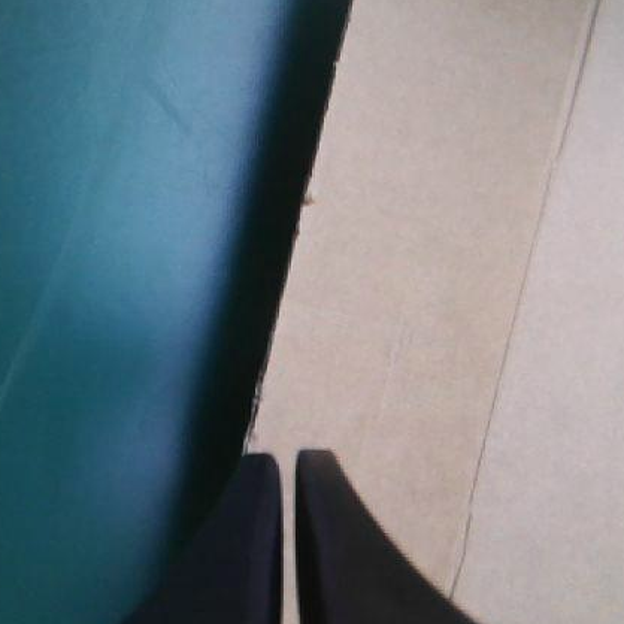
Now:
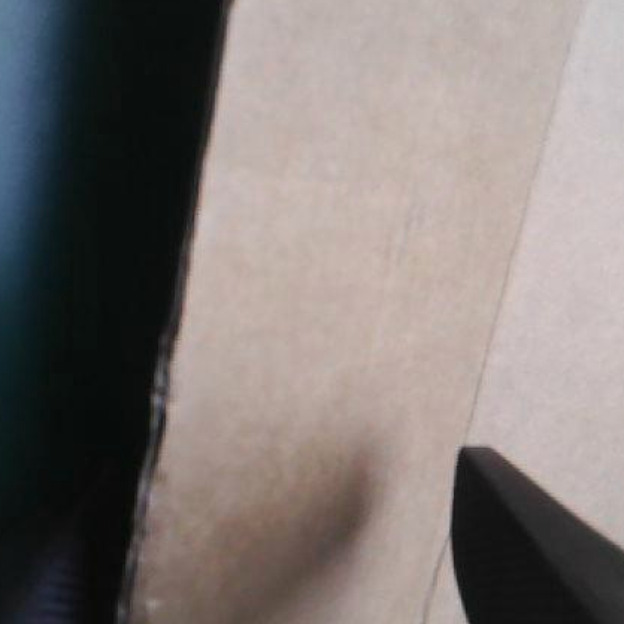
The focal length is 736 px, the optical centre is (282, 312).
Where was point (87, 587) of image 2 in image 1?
on the gripper
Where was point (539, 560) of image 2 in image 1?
on the gripper
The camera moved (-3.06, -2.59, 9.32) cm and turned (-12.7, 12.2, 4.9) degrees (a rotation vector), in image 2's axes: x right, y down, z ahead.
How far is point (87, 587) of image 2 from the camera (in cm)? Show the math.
Match in image 1: it moves with the camera, so can't triangulate
Estimated depth: about 9.8 cm
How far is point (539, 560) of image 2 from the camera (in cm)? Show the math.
Match in image 1: it moves with the camera, so can't triangulate
Estimated depth: about 8.5 cm
